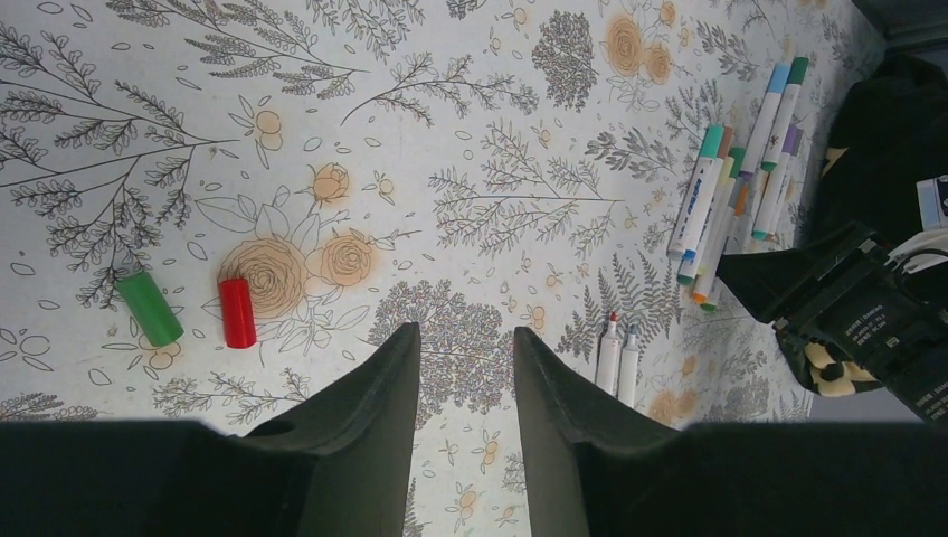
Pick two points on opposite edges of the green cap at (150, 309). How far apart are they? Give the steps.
Real span ~ 3.1 cm
Endpoints: (129, 275), (171, 343)
Apparent span = sqrt((171 - 129)**2 + (343 - 275)**2) = 80 px
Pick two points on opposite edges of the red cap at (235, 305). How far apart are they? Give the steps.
Real span ~ 3.1 cm
Endpoints: (232, 278), (242, 348)
Apparent span = sqrt((242 - 232)**2 + (348 - 278)**2) = 71 px
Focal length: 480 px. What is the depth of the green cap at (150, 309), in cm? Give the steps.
Distance from the camera = focal length * real span / apparent span = 480 * 3.1 / 80 = 18.6 cm
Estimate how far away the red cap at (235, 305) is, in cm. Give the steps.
Distance from the camera = focal length * real span / apparent span = 480 * 3.1 / 71 = 21.0 cm
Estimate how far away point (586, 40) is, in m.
0.32
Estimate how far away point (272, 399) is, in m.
0.23
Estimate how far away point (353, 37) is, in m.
0.23
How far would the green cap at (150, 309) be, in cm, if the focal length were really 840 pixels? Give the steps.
Distance from the camera = focal length * real span / apparent span = 840 * 3.1 / 80 = 32.5 cm
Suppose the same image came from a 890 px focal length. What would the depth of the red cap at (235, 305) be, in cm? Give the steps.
Distance from the camera = focal length * real span / apparent span = 890 * 3.1 / 71 = 38.9 cm
